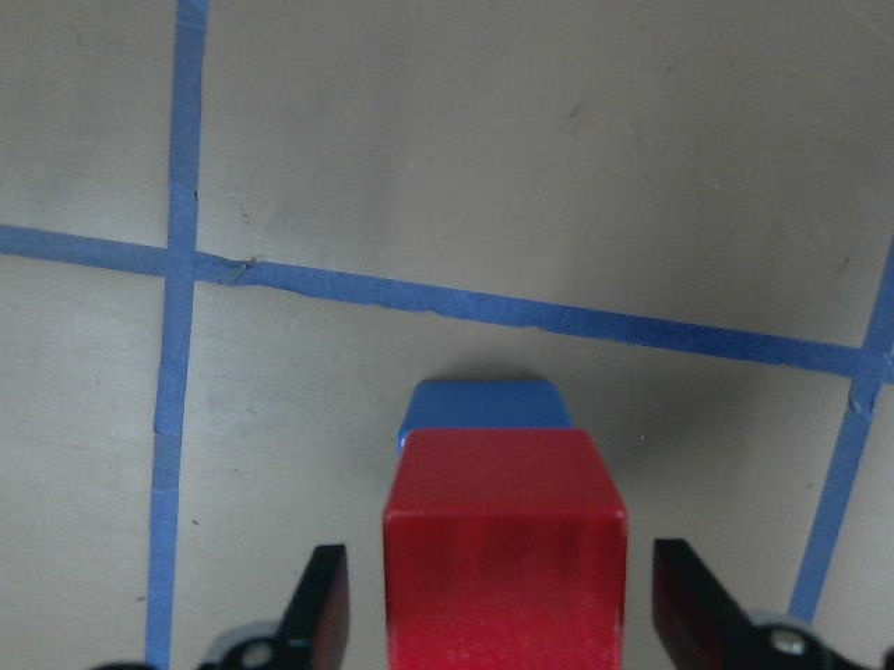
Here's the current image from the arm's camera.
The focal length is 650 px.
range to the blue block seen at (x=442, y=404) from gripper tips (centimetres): 5.9
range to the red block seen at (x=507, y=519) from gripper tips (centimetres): 3.7
